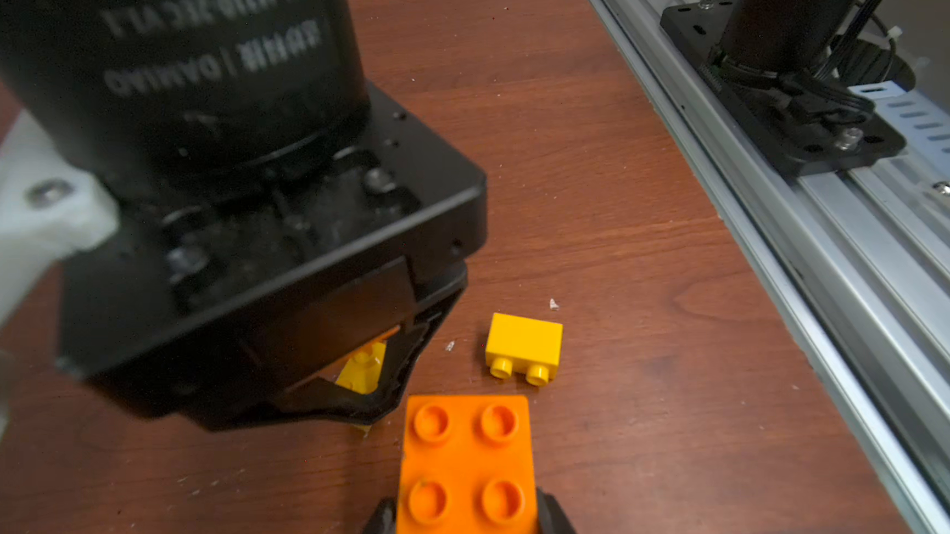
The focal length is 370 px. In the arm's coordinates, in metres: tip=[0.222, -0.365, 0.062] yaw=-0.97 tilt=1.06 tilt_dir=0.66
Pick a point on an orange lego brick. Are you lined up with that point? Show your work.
Orange lego brick: at (468, 523)
Spot straight below the gripper: (469, 507)
Gap right in the picture ≈ 0.002 m
Gap up in the picture ≈ -0.005 m
Picture right, in the arm's axes = (cos(yaw), sin(yaw)) = (cos(-0.97), sin(-0.97)) = (0.565, -0.825)
Picture up, in the arm's axes = (-sin(yaw), cos(yaw)) = (0.825, 0.565)
Move = gap right · picture right + gap up · picture up = 0.002 · (0.565, -0.825) + (-0.005) · (0.825, 0.565) = (-0.003, -0.004) m
New position = tip + move = (0.222, -0.365) + (-0.003, -0.004) = (0.219, -0.369) m
Distance to move = √((-0.003)² + (-0.004)²) = 0.005 m
Lined up (within 0.02 m)? 0.005 < 0.02, so yes
